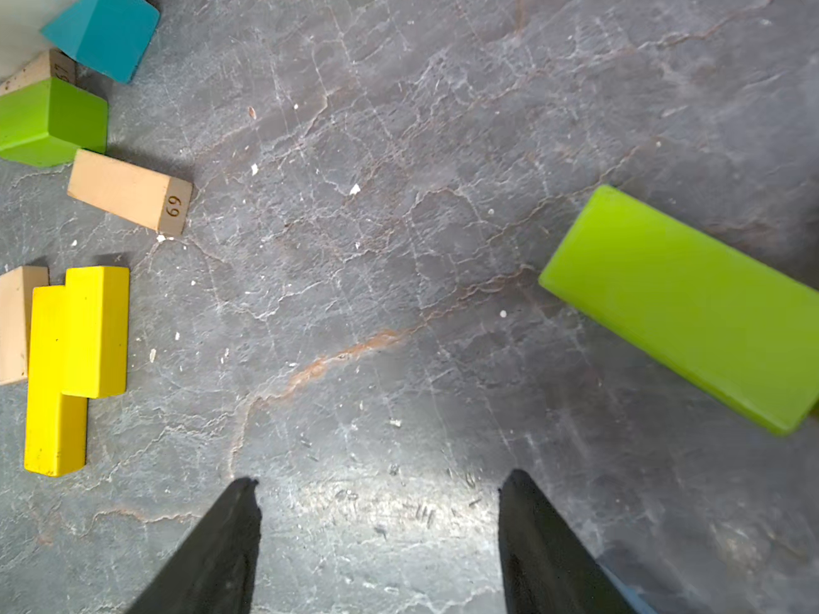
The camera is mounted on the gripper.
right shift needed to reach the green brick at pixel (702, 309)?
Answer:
Yes.
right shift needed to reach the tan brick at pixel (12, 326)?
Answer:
No.
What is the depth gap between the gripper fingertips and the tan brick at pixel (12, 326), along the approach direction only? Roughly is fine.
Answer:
5 inches.
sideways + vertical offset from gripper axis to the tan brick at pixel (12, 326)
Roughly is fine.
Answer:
Left by 8 inches, down by 2 inches.
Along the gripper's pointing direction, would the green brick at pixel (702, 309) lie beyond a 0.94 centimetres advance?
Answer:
Yes.
